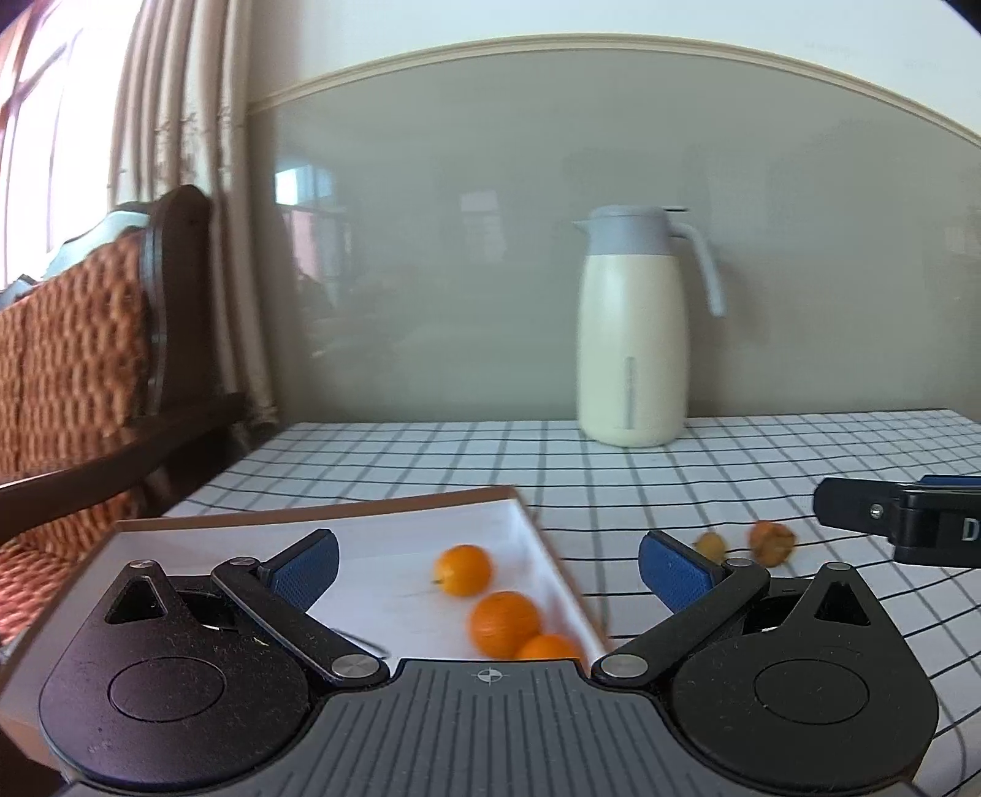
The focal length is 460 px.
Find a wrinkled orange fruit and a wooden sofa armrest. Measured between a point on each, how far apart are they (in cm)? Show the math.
Wrinkled orange fruit: pixel (465, 571), depth ~ 27.2 cm
Wooden sofa armrest: pixel (130, 455), depth ~ 40.0 cm
Difference across the image ~ 39.4 cm
Depth difference = 40.0 - 27.2 = 12.8 cm
Distance = sqrt(difference across the image**2 + depth difference**2) = sqrt(39.4**2 + 12.8**2) = 41.4 cm
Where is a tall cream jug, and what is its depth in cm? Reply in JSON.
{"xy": [631, 377], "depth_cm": 48.0}
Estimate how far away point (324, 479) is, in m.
0.472
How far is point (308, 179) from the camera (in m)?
0.600
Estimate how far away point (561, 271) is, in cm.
59.5
